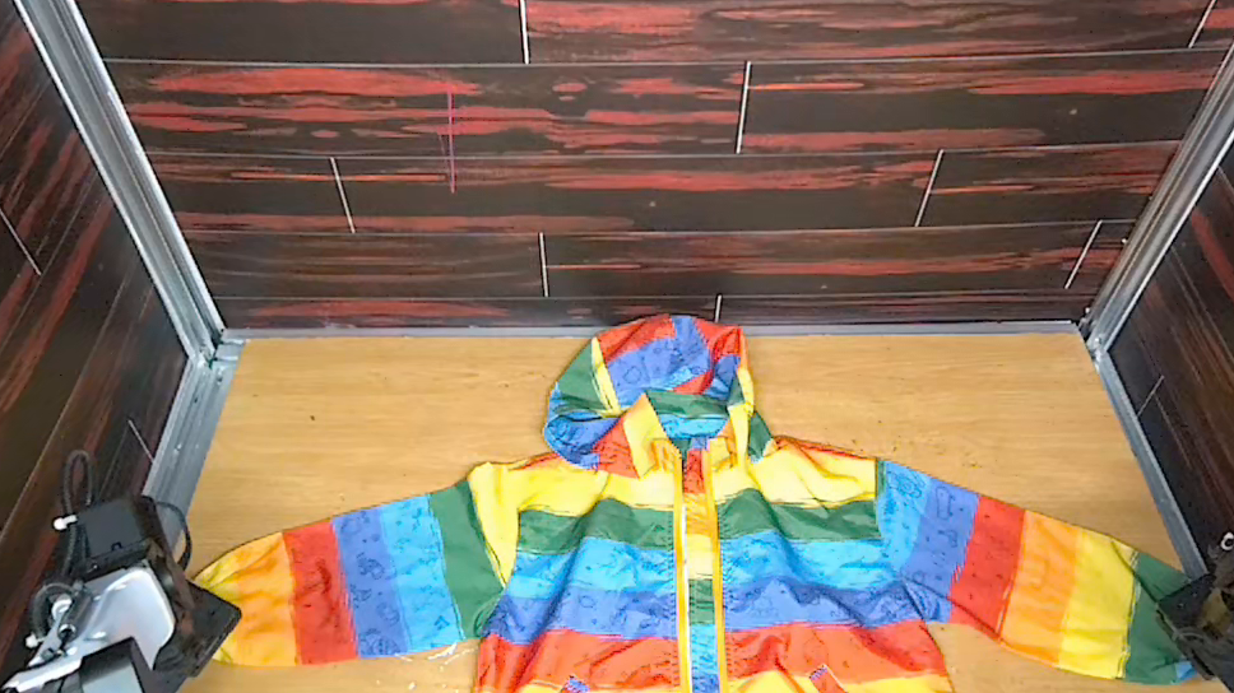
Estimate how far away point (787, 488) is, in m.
1.064
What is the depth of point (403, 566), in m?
1.004
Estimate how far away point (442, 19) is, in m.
0.904
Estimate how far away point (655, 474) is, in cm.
105.2
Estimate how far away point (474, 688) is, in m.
0.912
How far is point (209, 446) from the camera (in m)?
1.124
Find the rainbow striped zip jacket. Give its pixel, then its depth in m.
(695, 650), 0.944 m
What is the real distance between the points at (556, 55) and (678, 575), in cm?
55.3
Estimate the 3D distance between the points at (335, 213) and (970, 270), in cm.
78.7
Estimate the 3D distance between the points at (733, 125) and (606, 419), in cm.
36.3
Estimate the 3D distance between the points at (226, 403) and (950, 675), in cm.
89.5
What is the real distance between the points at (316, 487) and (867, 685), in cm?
64.2
